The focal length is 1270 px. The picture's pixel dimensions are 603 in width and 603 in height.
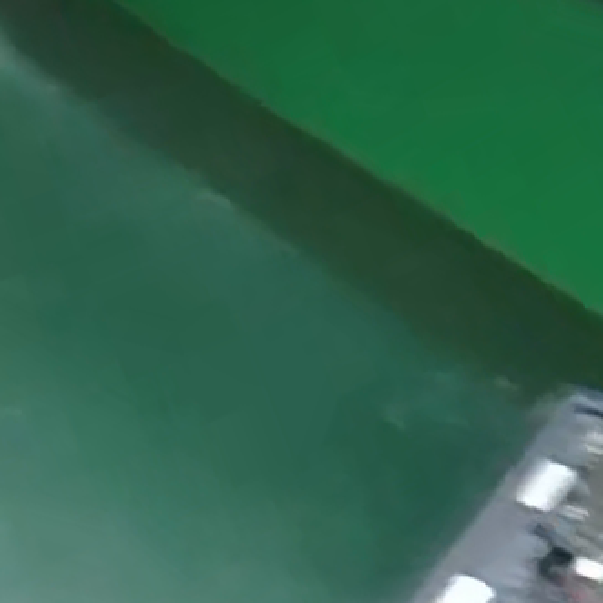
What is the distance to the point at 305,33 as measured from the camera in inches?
20.97

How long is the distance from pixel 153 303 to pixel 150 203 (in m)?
0.033

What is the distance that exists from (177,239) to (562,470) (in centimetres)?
14.9

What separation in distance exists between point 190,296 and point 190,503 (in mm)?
72

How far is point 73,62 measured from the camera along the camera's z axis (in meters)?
0.427

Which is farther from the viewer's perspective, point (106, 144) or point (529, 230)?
point (529, 230)

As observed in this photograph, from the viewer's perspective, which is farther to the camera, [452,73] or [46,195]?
[452,73]

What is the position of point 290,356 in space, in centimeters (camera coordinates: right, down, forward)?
(-0.4, 1.7, 41.8)

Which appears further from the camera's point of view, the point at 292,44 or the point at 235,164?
the point at 292,44

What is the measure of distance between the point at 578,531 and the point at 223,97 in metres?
0.179

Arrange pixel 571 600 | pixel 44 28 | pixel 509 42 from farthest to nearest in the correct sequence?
pixel 509 42 → pixel 44 28 → pixel 571 600

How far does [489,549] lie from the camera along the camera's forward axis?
0.296 m

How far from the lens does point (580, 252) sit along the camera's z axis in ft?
1.748

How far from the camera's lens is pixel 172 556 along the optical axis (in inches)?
17.23

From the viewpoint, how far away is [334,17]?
20.77 inches

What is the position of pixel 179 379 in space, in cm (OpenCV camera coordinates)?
(-4.0, 2.5, 42.4)

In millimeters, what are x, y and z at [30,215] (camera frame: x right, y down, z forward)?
(-91, -29, 422)

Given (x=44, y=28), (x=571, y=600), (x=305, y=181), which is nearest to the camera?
(x=571, y=600)

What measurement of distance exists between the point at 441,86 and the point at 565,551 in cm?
28.7

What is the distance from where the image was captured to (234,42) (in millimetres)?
530

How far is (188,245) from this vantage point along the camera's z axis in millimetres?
403

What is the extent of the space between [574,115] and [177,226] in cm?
19.9

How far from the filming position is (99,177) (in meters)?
0.413
